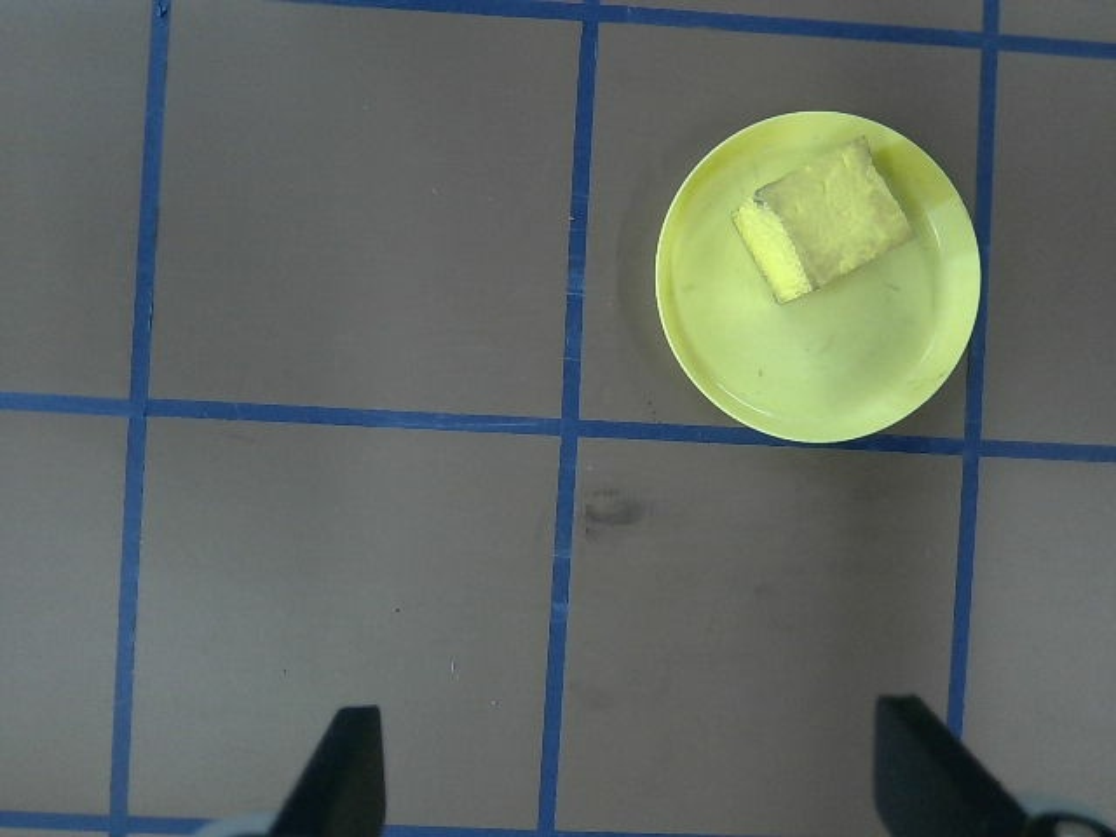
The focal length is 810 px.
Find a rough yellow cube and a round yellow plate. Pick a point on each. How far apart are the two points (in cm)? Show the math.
Rough yellow cube: pixel (830, 217), depth ~ 40.9 cm
Round yellow plate: pixel (830, 365), depth ~ 46.6 cm
Offset across the image ~ 7.4 cm
Depth offset = 46.6 - 40.9 = 5.7 cm
Distance = sqrt(offset across the image**2 + depth offset**2) = sqrt(7.4**2 + 5.7**2) = 9.3 cm
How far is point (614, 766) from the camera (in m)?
0.469
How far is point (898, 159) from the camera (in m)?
0.456
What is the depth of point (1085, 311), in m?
0.475
